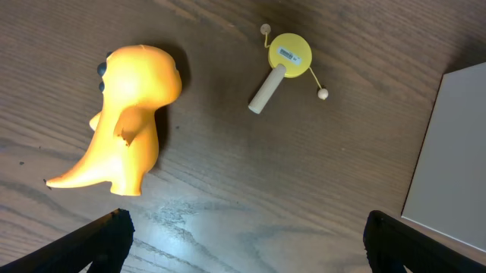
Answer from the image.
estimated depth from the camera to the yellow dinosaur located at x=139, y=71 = 8.3 inches
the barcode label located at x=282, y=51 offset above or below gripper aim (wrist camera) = 1.4 inches up
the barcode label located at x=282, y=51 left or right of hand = right
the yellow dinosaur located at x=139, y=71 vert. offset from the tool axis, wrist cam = 1.2 inches up
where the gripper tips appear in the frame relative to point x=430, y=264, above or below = above
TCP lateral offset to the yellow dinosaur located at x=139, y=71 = 3.6 inches to the left
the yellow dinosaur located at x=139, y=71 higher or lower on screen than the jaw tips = higher
